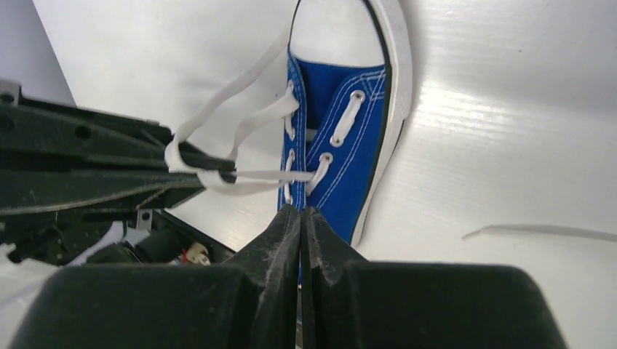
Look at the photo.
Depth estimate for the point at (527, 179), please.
19.8 centimeters

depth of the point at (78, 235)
28.1 centimeters

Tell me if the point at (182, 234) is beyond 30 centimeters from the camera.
Yes

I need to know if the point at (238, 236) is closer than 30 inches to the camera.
Yes

